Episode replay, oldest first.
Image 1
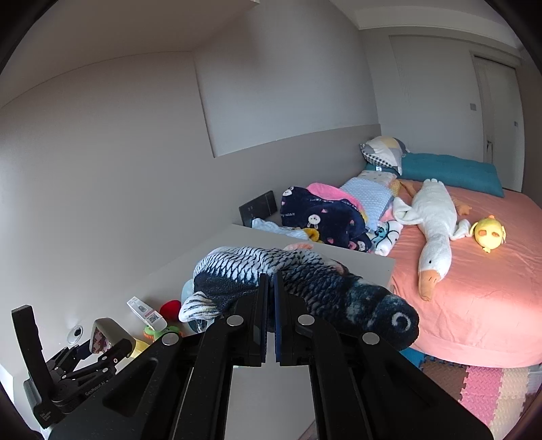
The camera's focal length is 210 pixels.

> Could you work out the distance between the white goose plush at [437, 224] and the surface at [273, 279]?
approx. 93.8 cm
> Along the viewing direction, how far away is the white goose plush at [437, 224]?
approx. 70.3 cm
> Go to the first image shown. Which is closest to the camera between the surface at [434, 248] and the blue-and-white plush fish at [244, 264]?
the blue-and-white plush fish at [244, 264]
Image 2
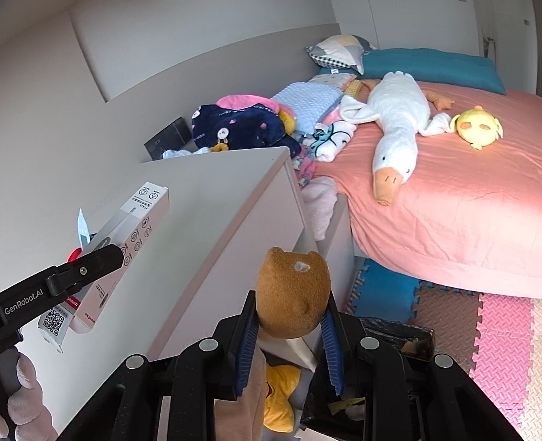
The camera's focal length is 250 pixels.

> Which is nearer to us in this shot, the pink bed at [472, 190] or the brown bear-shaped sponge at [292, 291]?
the brown bear-shaped sponge
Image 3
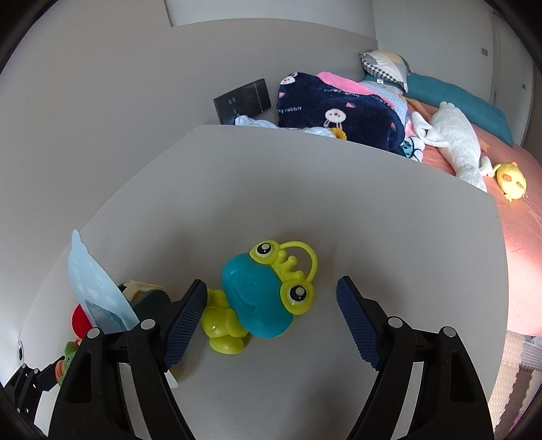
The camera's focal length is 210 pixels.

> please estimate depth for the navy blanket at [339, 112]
approx. 35.7 cm
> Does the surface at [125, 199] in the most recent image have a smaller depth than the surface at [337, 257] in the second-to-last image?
yes
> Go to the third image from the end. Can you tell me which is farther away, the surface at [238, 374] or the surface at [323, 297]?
the surface at [238, 374]
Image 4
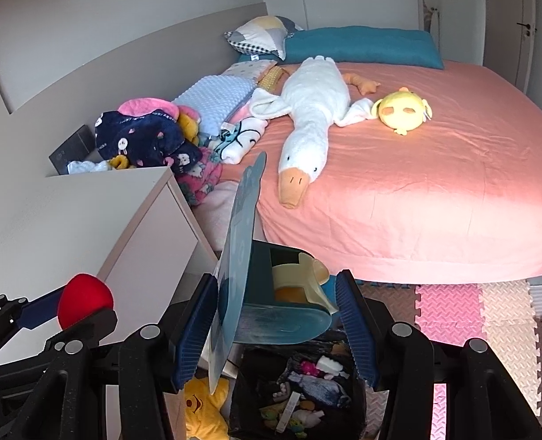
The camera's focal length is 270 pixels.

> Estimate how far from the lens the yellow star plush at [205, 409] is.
approx. 71.6 cm
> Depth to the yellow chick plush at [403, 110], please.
approx. 81.9 cm
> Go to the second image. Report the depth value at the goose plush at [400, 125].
approx. 71.8 cm
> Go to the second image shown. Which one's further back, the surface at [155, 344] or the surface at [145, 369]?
the surface at [155, 344]
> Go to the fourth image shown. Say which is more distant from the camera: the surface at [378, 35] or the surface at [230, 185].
the surface at [378, 35]
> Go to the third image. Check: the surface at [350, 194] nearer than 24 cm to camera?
yes
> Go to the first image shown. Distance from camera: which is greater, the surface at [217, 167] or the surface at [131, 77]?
the surface at [217, 167]
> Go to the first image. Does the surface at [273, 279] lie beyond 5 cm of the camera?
yes
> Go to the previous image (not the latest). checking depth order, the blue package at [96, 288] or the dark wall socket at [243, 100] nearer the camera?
the blue package
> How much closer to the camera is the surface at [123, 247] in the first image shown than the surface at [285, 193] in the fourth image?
31.3 cm
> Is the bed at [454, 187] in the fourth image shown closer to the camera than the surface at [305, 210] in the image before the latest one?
no
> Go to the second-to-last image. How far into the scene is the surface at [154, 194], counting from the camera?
approx. 22.9 cm
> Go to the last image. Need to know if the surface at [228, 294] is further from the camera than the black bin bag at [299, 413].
no
